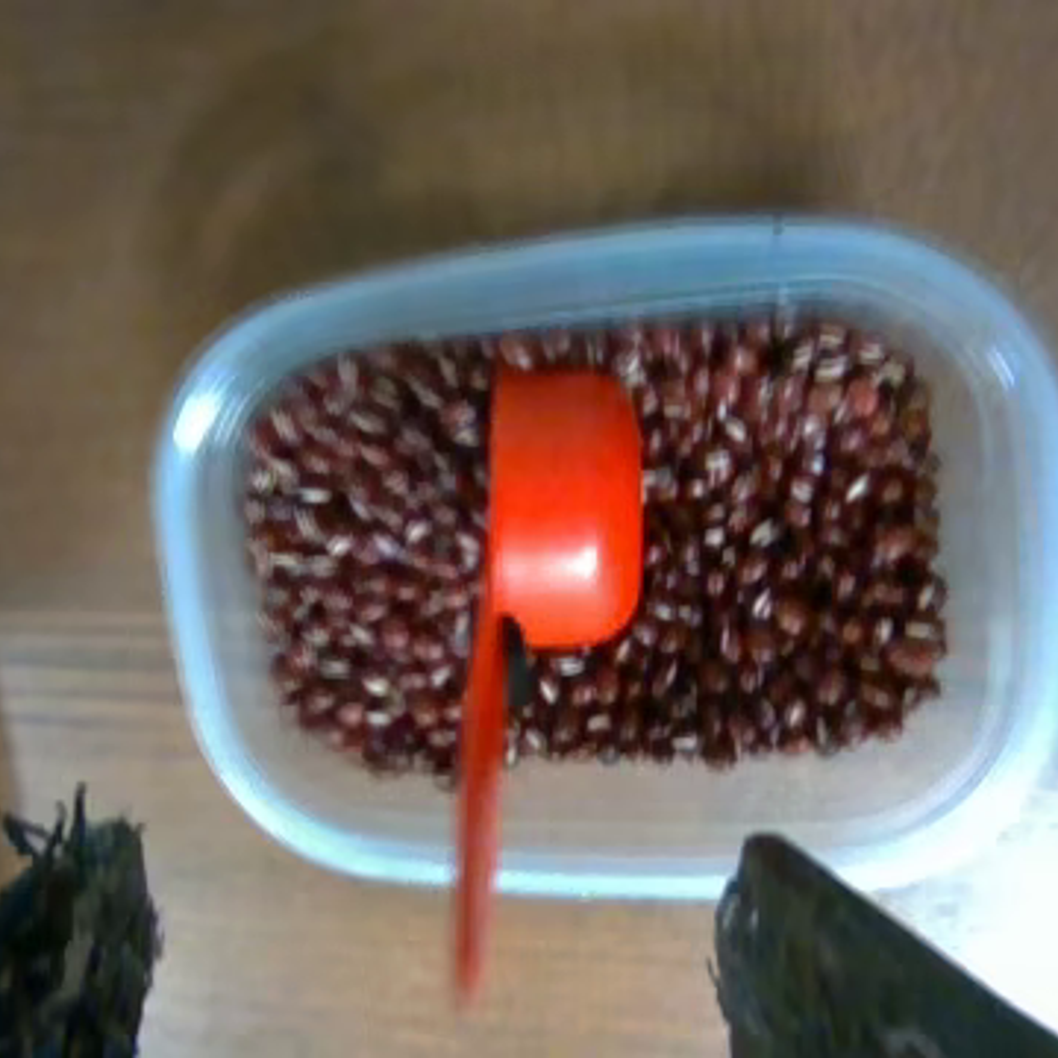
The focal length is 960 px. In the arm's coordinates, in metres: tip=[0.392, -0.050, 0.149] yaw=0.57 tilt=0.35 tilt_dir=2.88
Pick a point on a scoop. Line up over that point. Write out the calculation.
Scoop: pixel (562, 553)
Going straight down, the gripper lands at: (564, 633)
Gap right in the picture ≈ 0.000 m
Gap up in the picture ≈ 0.017 m
Picture right, in the arm's axes = (cos(yaw), sin(yaw)) = (cos(0.57), sin(0.57)) = (0.842, 0.540)
Picture up, in the arm's axes = (-sin(yaw), cos(yaw)) = (-0.540, 0.842)
Move = gap right * picture right + gap up * picture up = 0.000 * (0.842, 0.540) + 0.017 * (-0.540, 0.842) = (-0.009, 0.014) m
New position = tip + move = (0.392, -0.050) + (-0.009, 0.014) = (0.383, -0.036) m
Distance to move = sqrt((-0.009)^2 + 0.014^2) = 0.017 m
Lined up before moving (within 0.02 m)? 0.017 < 0.02, so yes
